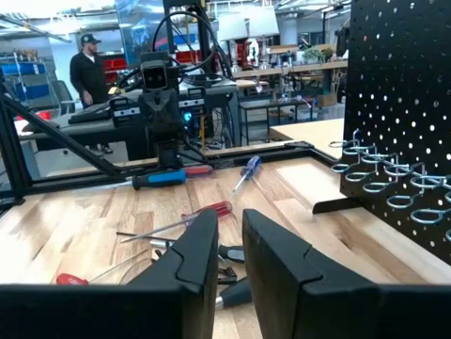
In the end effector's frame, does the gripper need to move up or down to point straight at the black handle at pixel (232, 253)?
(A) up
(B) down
(B) down

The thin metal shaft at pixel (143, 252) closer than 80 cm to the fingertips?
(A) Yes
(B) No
(A) Yes

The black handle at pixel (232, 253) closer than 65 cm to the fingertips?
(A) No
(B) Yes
(B) Yes

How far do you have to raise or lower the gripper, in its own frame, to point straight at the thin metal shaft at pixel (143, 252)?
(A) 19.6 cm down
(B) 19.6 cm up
(A) 19.6 cm down

